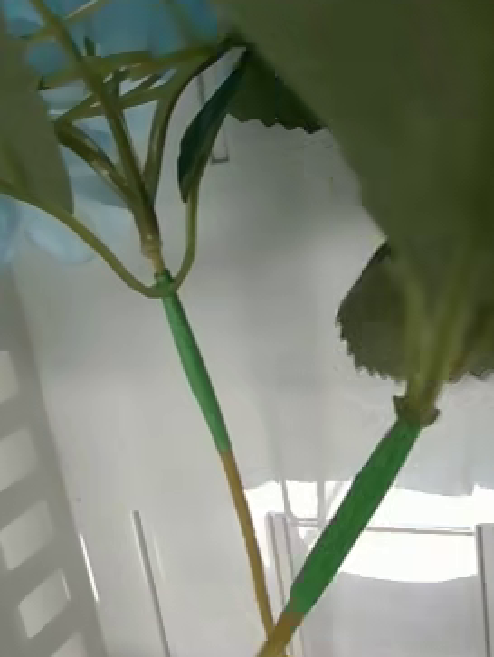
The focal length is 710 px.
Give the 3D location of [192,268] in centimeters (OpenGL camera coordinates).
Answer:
(-1.5, 1.6, -19.7)

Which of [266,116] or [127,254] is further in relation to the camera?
[127,254]

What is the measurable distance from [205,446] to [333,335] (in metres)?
0.054

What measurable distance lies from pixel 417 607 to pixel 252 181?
12.9 centimetres

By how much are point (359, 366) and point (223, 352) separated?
40 mm

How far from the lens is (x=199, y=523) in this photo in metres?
0.222

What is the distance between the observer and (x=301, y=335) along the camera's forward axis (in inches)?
7.56

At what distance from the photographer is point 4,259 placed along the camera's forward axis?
18.0 centimetres

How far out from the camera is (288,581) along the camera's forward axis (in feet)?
0.709

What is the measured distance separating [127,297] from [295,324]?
2.00 inches

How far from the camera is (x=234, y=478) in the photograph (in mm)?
208

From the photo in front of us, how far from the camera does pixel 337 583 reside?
21.0cm

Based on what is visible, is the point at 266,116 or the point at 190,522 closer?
the point at 266,116

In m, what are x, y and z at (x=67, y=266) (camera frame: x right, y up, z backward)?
(-0.053, 0.018, -0.211)

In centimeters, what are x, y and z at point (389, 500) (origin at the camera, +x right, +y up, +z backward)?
(4.0, -4.8, -19.6)

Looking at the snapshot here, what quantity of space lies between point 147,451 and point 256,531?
4.1cm

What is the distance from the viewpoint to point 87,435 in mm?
226

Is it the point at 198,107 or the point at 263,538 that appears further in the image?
the point at 263,538

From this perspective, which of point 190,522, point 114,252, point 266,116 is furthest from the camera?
point 190,522

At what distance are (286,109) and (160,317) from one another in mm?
69

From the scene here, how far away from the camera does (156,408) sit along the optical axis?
0.703ft

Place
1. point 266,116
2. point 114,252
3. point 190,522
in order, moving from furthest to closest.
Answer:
point 190,522 → point 114,252 → point 266,116

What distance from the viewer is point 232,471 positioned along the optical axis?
207mm
